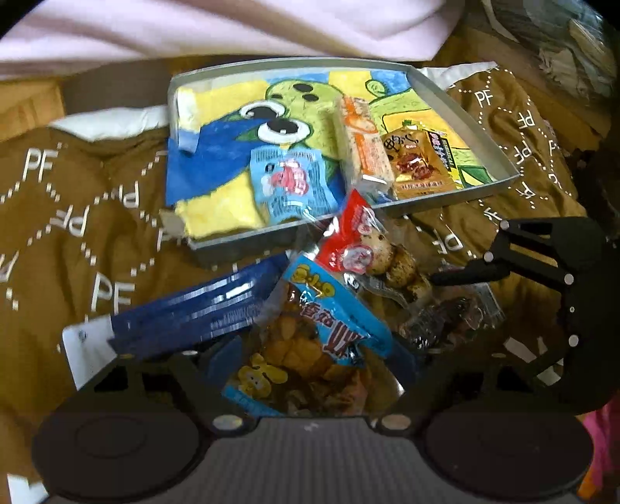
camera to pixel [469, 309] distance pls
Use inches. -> approx. 7.8 inches
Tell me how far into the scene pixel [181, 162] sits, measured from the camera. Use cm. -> approx. 20.2 centimeters
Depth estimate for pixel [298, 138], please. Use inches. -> approx. 10.8 inches
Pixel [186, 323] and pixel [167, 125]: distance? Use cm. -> approx. 22.9 centimeters
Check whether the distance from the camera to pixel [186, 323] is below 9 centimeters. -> no
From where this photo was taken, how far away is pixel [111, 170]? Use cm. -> approx. 21.8 centimeters
